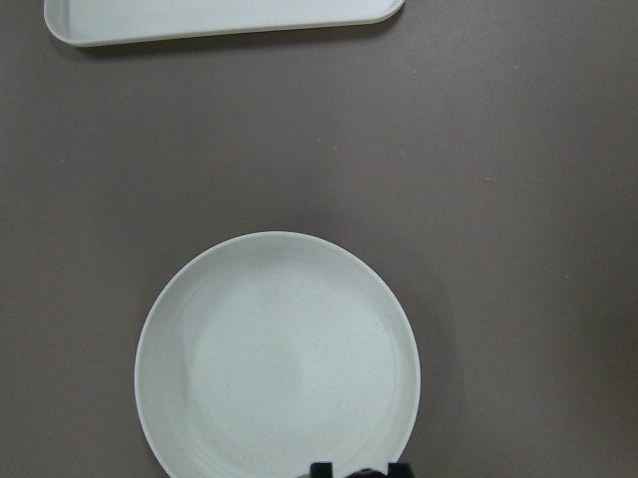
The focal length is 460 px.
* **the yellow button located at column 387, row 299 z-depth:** Not found.
* **distance from point column 246, row 193 to the plate located at column 279, row 359:** 13.2 centimetres.
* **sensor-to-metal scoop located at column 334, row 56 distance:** Not in view.
